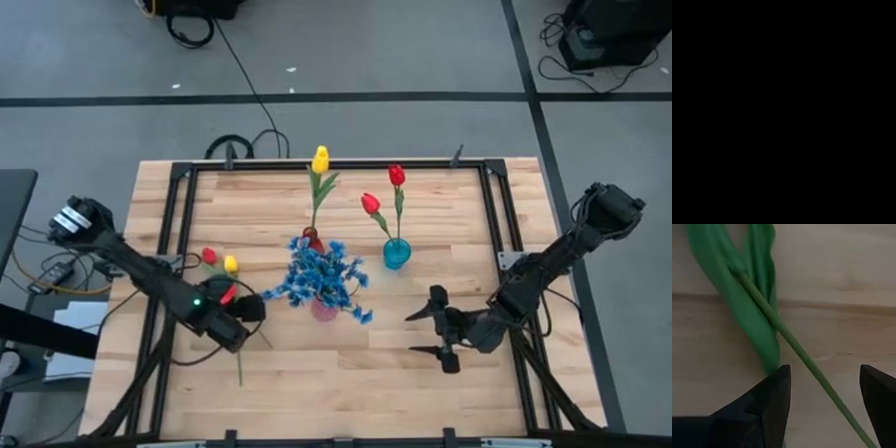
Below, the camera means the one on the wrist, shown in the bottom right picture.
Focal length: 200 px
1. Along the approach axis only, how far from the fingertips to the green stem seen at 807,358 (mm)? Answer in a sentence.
The along-axis distance from the fingertips to the green stem seen at 807,358 works out to 21 millimetres.
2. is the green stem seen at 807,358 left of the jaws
yes
